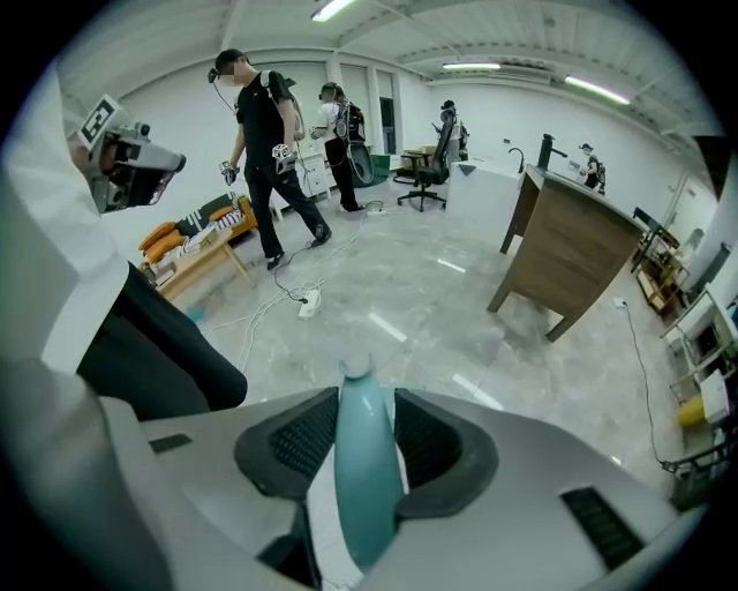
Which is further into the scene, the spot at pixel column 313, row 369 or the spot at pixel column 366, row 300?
the spot at pixel column 366, row 300
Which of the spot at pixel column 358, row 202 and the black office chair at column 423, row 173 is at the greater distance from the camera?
the spot at pixel column 358, row 202
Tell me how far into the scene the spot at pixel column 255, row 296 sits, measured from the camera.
1.23 m
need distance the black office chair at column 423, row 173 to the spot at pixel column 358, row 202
1.02 m
